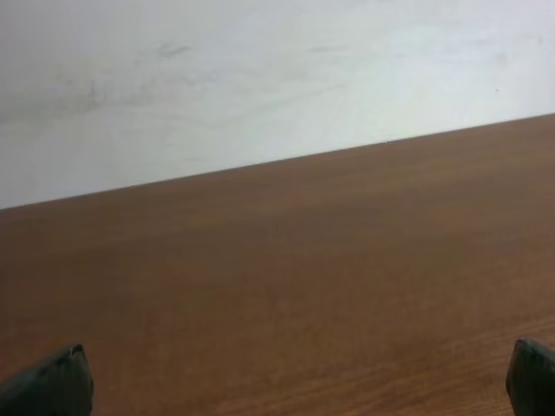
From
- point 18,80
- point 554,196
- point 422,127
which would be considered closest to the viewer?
point 554,196

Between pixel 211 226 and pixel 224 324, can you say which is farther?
pixel 211 226

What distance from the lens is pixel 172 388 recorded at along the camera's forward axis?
310mm

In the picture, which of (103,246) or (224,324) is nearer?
(224,324)

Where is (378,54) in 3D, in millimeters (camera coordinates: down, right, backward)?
(-208, 137, -579)

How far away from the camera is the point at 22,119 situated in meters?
0.57

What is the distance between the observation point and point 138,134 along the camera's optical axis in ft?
1.96

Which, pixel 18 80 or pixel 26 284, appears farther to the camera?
pixel 18 80

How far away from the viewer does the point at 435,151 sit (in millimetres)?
588

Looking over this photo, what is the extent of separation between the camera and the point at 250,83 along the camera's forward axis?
1.905ft

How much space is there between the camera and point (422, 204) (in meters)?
0.47

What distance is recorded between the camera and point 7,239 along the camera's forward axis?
1.802ft

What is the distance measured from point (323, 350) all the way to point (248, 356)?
56mm

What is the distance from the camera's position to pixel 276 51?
565 mm

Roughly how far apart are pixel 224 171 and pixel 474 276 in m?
0.38

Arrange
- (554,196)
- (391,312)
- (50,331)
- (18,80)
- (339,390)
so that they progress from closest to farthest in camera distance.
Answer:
1. (339,390)
2. (391,312)
3. (50,331)
4. (554,196)
5. (18,80)

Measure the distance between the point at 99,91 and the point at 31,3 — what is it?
4.57 inches

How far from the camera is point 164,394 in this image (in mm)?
307

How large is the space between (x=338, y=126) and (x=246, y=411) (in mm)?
434

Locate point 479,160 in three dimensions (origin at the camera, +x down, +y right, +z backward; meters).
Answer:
(-0.061, 0.262, -0.546)

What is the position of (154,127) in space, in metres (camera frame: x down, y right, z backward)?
(-0.109, -0.165, -0.596)

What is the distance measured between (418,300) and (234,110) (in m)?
0.37

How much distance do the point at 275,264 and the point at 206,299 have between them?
7.4 cm
